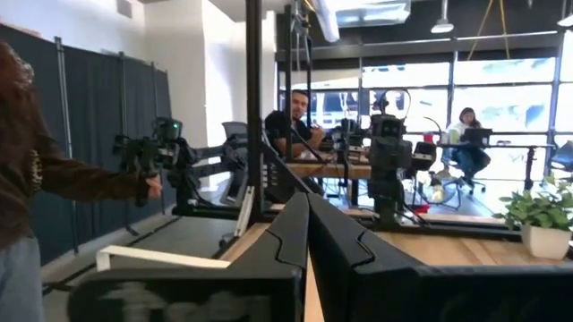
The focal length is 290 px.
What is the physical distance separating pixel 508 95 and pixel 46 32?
212.79 inches

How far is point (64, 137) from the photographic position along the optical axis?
2267 mm

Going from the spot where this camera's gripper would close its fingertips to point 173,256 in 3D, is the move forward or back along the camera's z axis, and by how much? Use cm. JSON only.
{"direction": "forward", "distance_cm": 19.2}

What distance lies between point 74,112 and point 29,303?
7.081 ft

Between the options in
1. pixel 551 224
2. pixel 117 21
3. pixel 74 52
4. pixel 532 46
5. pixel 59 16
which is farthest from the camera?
pixel 532 46

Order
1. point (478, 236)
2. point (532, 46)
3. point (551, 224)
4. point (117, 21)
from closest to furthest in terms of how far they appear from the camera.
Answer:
1. point (551, 224)
2. point (478, 236)
3. point (117, 21)
4. point (532, 46)

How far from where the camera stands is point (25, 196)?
0.624 metres

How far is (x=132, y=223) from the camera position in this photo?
3.109m

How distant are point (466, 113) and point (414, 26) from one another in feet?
4.693

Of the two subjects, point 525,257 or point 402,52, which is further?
point 402,52

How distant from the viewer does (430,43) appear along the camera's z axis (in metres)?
4.118

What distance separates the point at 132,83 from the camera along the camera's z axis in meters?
2.979

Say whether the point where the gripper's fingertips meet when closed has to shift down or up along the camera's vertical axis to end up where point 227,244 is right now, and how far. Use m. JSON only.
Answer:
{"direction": "down", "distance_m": 0.188}

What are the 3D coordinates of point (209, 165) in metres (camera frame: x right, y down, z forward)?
(-0.266, 0.021, 1.017)

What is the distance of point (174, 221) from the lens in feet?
10.870

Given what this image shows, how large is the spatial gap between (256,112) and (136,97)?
2.702m

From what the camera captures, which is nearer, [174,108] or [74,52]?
[74,52]

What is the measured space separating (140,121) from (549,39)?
5.216m

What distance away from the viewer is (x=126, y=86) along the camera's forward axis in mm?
2912

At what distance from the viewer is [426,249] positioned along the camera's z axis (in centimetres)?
66.4

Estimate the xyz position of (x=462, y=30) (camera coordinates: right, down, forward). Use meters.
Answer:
(2.460, -1.779, 4.008)

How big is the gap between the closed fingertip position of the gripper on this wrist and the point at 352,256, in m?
0.046

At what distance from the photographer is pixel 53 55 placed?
7.226ft

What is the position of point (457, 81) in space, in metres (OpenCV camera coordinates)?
(2.456, -1.097, 4.116)

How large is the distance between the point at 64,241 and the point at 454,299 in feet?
10.000

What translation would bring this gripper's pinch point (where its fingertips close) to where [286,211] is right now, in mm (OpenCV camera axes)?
(-10, -3, -21)

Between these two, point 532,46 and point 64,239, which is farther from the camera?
point 532,46
